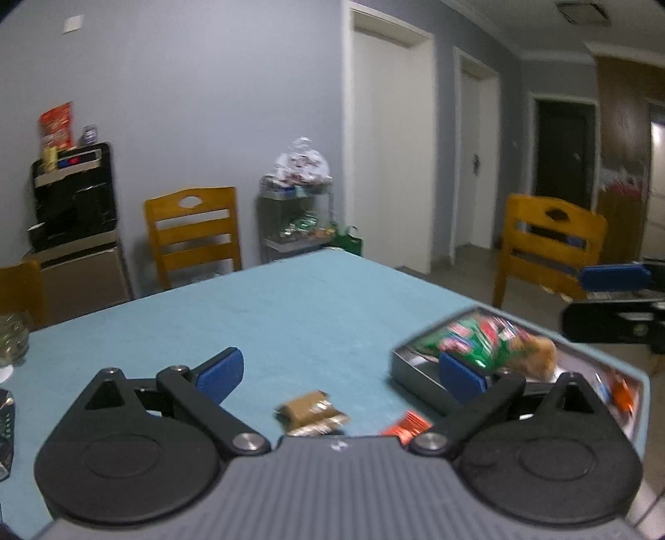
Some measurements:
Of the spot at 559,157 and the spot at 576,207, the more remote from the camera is the spot at 559,157.
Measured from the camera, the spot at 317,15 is 1.38 m away.
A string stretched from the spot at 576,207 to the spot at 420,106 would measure 1.74 m.
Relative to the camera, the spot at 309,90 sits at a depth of 1.55 m.
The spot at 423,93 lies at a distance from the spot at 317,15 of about 1.12 m.
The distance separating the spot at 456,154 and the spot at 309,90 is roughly 1.55 m.
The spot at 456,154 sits 2.48 m from the camera.
